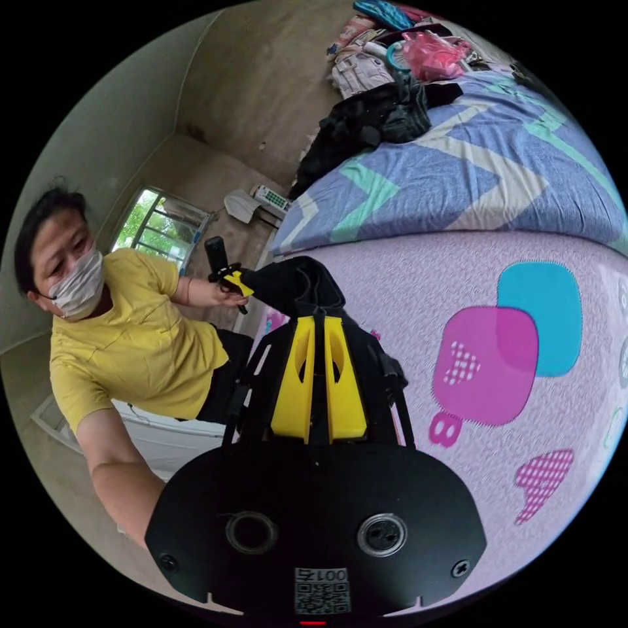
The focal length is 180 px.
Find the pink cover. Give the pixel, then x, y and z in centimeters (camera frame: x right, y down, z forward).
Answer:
(458, 314), at (20.2, -0.8, 21.6)

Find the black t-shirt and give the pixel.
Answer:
[294, 277]

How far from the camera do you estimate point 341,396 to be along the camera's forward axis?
7.0 centimetres

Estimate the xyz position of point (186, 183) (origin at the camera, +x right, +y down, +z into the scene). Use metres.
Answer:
(-2.080, -2.190, 2.023)

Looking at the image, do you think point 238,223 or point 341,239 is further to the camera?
point 238,223

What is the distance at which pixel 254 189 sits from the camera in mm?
2362

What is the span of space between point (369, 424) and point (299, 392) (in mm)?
30

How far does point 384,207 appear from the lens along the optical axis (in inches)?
11.89

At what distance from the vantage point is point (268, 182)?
2.637 metres

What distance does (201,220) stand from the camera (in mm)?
2379

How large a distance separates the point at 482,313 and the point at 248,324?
283.4 cm

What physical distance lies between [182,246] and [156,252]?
466 millimetres

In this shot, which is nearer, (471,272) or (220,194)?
(471,272)

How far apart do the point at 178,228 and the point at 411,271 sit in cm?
338.9

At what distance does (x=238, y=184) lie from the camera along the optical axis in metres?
2.434

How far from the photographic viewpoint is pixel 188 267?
2419 mm

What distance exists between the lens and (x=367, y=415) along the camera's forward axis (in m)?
0.064

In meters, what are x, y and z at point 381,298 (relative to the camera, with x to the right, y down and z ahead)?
(0.120, -0.040, 0.329)

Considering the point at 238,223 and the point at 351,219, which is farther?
the point at 238,223
